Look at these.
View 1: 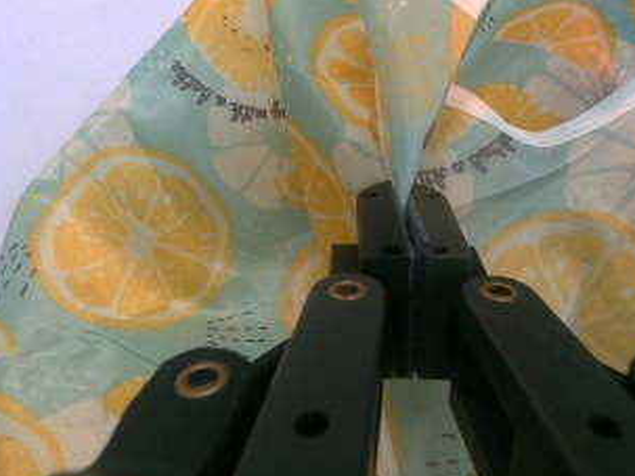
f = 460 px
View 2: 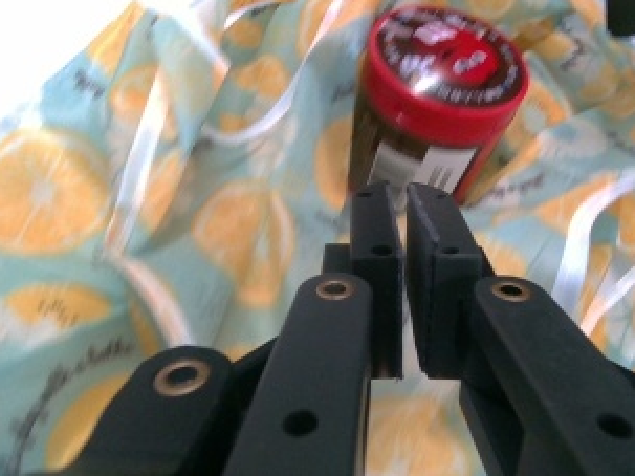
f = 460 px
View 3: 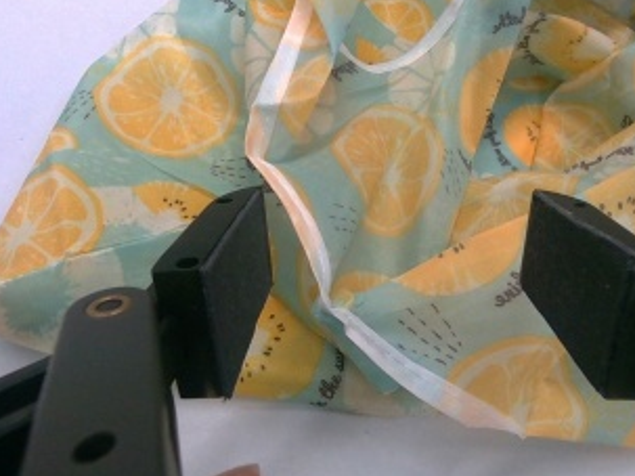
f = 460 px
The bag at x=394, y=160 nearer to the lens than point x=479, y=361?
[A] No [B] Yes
A
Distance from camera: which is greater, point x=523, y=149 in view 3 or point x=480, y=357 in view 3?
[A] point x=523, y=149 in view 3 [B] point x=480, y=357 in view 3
A
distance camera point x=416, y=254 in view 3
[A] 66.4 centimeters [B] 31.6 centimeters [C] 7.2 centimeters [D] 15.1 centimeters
D
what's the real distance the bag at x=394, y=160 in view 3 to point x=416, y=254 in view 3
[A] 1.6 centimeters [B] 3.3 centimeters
B
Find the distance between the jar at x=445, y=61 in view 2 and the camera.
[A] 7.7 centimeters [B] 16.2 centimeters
B
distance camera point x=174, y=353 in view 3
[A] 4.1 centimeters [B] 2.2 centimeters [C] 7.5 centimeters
C
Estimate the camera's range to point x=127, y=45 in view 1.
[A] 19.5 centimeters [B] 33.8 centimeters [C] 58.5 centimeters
A
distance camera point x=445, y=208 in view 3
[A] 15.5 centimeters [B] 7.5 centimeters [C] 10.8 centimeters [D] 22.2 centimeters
A
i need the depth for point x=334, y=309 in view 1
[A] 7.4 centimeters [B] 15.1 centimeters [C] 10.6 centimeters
A
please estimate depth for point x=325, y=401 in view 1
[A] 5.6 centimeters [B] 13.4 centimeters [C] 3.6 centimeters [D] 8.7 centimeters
A
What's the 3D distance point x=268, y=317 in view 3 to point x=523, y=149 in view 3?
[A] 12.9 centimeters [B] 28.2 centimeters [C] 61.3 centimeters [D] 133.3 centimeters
A
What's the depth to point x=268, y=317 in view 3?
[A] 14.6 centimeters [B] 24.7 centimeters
A
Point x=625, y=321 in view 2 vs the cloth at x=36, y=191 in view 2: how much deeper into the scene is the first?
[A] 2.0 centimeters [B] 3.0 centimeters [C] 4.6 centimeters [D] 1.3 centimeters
B
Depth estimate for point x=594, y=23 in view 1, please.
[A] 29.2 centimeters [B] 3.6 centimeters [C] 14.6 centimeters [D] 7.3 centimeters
C
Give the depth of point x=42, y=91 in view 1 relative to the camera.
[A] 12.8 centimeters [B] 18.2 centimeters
B
